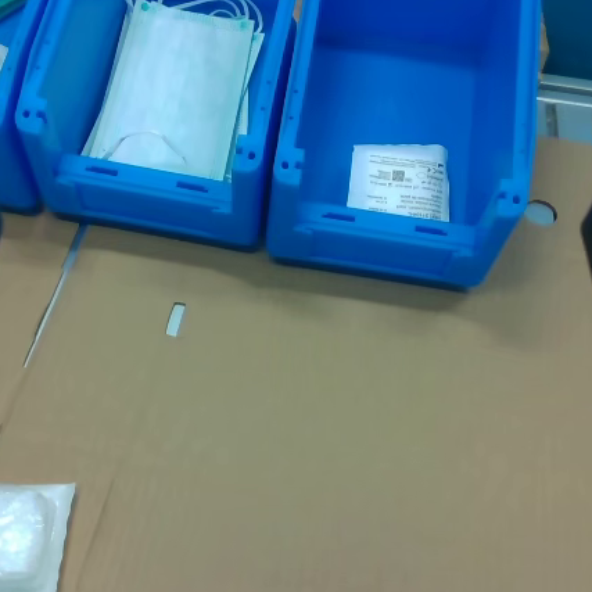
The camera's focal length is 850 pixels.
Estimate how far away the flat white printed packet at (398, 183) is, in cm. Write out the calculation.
Physical span ≈ 7.0 cm
Opposite edges: (350, 183), (448, 183)
Span in pixels = 448 - 350 = 98 px
Distance from the camera = focal length · physical span / span in pixels = 850 · 7.0 / 98 = 60.7 cm
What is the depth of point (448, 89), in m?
0.675
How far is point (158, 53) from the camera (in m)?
0.661
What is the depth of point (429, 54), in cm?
68.6
